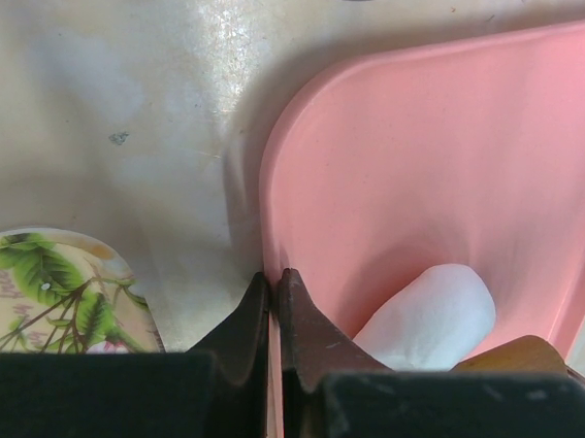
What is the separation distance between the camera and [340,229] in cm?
15.7

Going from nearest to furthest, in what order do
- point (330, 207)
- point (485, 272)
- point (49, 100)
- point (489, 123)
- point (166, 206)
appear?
point (49, 100) → point (166, 206) → point (330, 207) → point (489, 123) → point (485, 272)

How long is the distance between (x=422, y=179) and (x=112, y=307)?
0.115 m

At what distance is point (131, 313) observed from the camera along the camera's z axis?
12.3cm

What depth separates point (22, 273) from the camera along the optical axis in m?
0.106

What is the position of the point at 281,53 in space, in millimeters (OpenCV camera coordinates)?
(-3, -44, 119)

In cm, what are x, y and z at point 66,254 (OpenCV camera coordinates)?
(-5.6, 0.9, 10.9)

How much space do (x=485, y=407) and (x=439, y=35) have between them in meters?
0.138

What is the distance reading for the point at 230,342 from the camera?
0.086 meters

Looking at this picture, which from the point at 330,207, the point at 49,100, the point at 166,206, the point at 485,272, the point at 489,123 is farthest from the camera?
the point at 485,272

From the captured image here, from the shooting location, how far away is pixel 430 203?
6.92 inches

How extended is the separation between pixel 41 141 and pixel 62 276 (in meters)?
0.035

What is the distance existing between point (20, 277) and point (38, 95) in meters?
0.044

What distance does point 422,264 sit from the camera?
0.627 feet

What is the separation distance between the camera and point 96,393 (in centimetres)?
3.2

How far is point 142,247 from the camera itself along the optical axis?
0.404 ft

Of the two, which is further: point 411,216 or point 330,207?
point 411,216

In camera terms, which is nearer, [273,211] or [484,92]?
[273,211]

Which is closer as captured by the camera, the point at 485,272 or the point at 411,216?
the point at 411,216

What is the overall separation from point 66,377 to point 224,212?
0.100m

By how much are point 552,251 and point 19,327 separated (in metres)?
0.256

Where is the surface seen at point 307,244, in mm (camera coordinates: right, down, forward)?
(5, 9, 152)

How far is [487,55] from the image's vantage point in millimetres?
156
